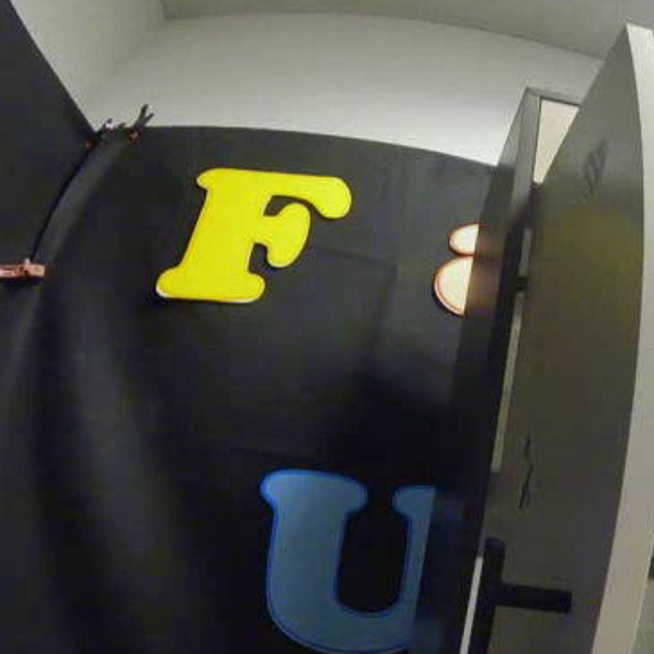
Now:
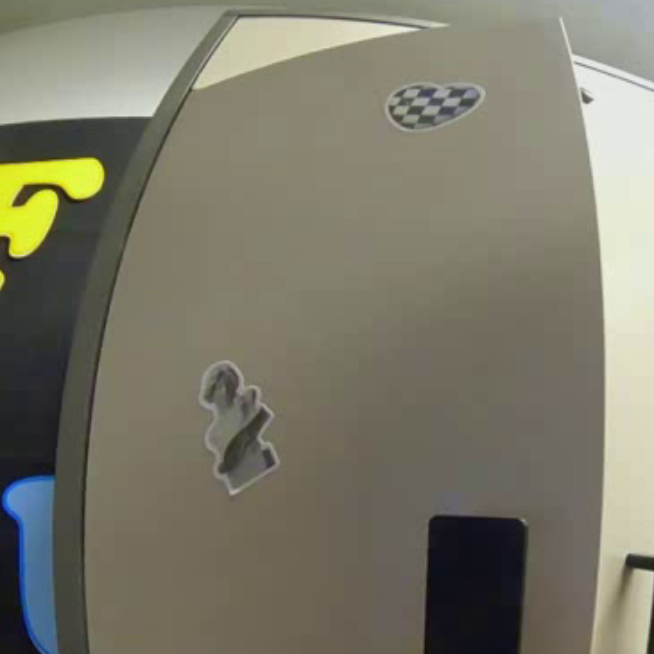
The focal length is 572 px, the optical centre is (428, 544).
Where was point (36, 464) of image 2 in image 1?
[298, 459]
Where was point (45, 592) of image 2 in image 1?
[293, 577]
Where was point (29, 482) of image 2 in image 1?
[289, 475]
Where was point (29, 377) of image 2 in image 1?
[295, 380]
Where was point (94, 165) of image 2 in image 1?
[340, 186]
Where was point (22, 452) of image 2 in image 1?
[284, 447]
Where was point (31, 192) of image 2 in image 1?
[281, 204]
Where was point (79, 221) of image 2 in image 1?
[335, 241]
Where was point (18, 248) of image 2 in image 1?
[277, 257]
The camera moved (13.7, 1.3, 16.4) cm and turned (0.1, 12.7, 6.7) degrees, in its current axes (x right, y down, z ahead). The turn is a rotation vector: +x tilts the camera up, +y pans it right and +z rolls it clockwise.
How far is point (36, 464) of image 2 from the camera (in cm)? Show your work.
In image 1: (298, 459)
Lens distortion: too large to triangulate
Estimated depth ≈ 68.3 cm
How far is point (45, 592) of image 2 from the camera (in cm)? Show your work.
In image 1: (293, 577)
Lens distortion: too large to triangulate
Estimated depth ≈ 70.1 cm
